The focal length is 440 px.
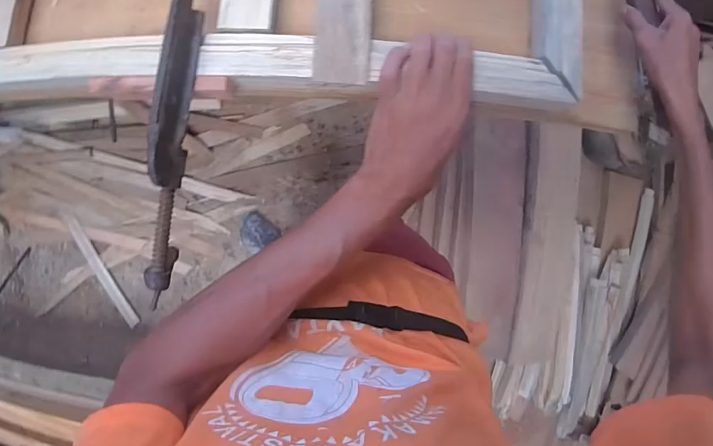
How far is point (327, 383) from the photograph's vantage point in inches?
13.14

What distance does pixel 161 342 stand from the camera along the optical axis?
317mm

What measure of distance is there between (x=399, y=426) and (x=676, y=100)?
1.265ft

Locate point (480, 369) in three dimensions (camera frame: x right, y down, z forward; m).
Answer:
(0.133, 0.156, 0.433)

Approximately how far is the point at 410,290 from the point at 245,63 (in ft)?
0.961

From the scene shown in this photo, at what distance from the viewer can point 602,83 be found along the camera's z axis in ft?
1.537

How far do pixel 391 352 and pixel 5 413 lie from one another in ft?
4.835

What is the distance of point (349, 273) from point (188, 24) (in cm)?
30.6

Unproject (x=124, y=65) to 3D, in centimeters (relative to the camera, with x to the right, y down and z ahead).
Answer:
(-20.6, -13.9, 33.2)

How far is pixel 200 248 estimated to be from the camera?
4.880 feet

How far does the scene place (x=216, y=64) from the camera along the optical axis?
0.340m

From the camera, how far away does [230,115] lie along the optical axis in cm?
141.0

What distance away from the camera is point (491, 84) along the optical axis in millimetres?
357

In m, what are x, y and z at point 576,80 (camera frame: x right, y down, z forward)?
(0.216, -0.133, 0.369)

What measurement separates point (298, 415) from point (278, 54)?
0.927ft

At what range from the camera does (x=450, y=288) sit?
520mm

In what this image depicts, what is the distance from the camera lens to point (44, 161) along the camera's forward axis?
136.1 cm

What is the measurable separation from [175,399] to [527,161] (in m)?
1.180

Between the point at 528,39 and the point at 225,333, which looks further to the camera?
the point at 528,39
